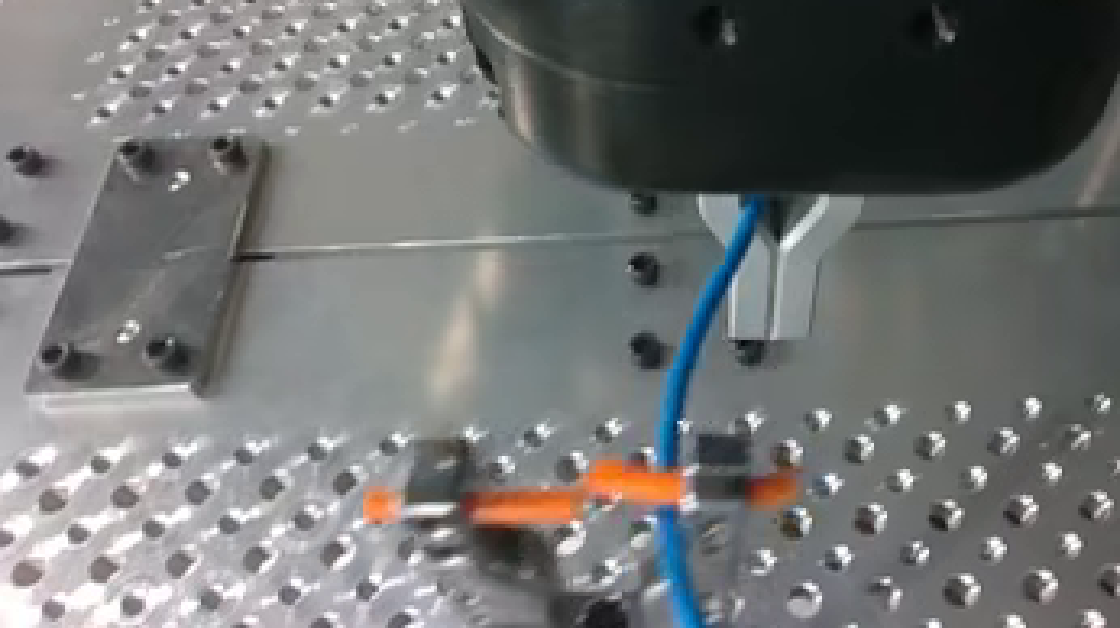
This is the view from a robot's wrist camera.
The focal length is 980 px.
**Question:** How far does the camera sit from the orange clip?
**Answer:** 9.6 cm

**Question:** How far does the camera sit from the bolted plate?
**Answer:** 31.0 cm

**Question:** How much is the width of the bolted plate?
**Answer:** 5.4 cm

